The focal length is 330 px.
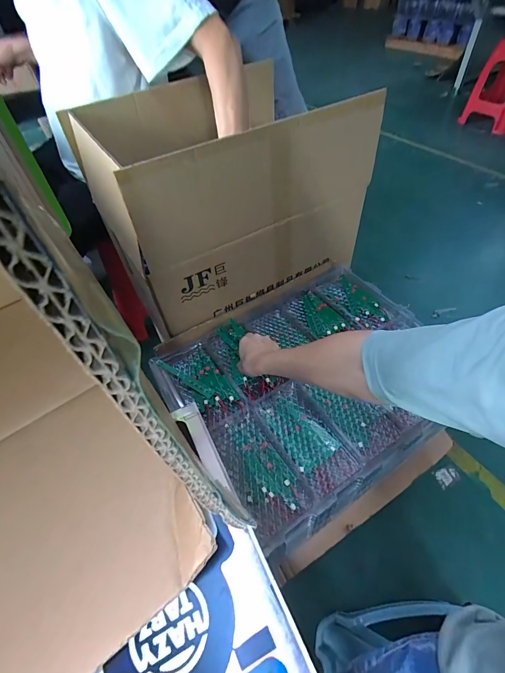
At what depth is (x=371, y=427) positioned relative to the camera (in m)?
0.608

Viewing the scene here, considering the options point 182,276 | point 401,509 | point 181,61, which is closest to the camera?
point 182,276

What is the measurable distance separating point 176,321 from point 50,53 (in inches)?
25.86

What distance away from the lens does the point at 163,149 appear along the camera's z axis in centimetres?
81.8

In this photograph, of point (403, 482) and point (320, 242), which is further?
point (320, 242)

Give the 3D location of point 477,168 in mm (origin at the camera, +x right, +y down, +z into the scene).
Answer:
(1364, -1015, 1998)

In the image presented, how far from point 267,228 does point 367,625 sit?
2.568 ft

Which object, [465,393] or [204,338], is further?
[204,338]

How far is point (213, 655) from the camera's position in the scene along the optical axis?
171mm

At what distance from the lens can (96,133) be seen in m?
0.724

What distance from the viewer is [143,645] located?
17.5 centimetres

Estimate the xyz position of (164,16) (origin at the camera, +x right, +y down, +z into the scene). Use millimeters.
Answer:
(-162, -589, 609)

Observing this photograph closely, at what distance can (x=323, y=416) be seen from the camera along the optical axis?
0.625 m

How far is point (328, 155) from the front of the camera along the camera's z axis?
0.656 metres

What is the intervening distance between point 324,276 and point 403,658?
2.270 ft

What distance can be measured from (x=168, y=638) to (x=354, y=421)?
49.7cm

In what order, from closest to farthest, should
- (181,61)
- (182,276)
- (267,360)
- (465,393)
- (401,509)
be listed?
1. (465,393)
2. (267,360)
3. (182,276)
4. (181,61)
5. (401,509)

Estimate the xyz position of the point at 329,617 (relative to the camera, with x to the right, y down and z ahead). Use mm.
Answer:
(173, 628, 739)

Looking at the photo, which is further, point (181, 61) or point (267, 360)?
point (181, 61)

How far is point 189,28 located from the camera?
2.013 ft

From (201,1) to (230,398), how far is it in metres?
0.744

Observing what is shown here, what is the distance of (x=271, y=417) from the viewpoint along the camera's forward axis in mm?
625

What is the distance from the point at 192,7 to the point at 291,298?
586 millimetres
